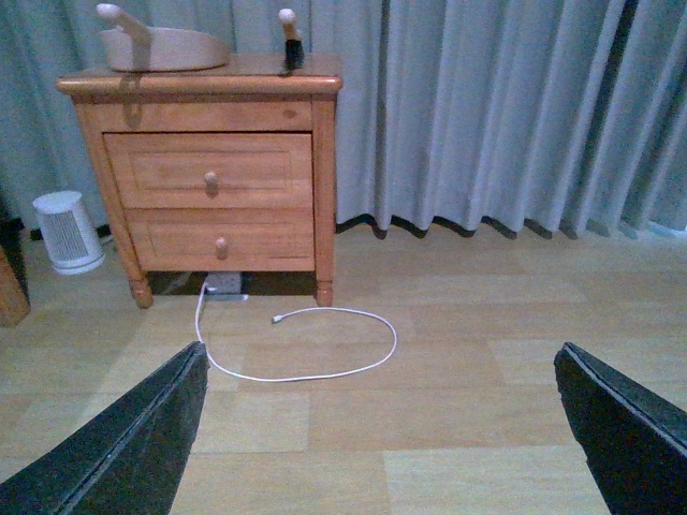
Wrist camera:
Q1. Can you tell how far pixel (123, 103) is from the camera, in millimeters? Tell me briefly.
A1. Pixel (123, 103) is at a depth of 747 mm.

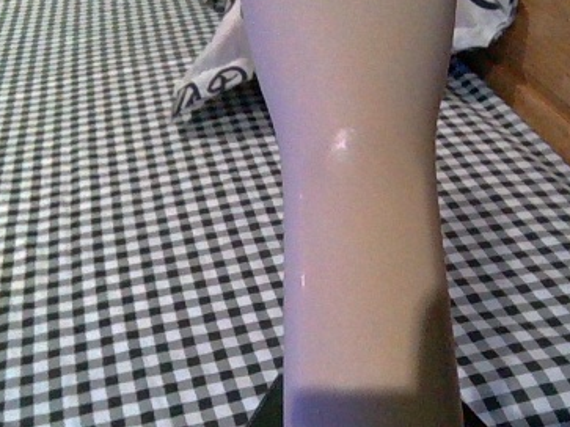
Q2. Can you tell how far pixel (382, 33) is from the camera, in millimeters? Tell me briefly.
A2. Pixel (382, 33) is at a depth of 96 mm.

